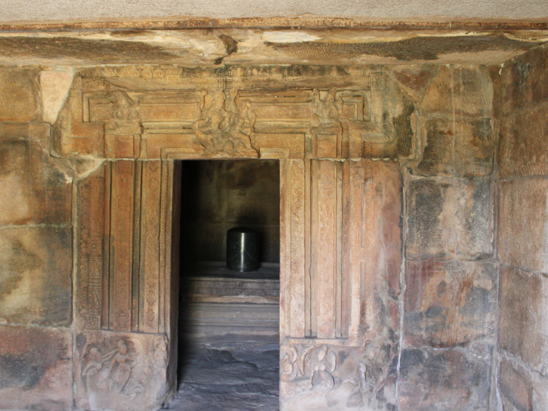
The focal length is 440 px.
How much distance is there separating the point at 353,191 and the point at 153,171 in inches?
57.5

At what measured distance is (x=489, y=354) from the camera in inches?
124

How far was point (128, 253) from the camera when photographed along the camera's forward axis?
3207mm

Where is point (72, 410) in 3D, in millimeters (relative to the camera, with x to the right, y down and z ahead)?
(-1487, 1511, 3207)

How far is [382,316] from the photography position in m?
3.17

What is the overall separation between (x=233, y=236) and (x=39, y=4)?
354cm

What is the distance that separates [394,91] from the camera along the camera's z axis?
10.4 ft

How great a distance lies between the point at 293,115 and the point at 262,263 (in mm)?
3054

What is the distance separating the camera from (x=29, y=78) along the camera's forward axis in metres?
3.16

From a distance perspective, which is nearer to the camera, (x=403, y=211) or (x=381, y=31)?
(x=381, y=31)

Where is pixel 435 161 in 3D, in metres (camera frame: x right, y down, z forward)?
(1.14, -0.31, 3.14)

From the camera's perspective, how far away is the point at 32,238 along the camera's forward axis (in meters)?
3.19

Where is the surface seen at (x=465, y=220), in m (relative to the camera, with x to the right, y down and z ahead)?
(1.35, 0.10, 3.15)

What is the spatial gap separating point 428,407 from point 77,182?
3013 mm

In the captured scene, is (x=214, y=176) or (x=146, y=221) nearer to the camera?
(x=146, y=221)

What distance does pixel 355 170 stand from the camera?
3.16 m

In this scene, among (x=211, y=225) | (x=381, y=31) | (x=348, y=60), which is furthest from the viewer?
(x=211, y=225)

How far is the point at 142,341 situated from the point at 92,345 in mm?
377

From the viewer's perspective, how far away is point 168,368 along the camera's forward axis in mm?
3256

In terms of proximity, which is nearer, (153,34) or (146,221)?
(153,34)

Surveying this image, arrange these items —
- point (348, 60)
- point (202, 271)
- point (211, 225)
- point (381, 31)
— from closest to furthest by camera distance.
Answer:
point (381, 31)
point (348, 60)
point (202, 271)
point (211, 225)

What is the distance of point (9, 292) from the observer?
3192 mm

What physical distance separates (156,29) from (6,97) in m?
1.55
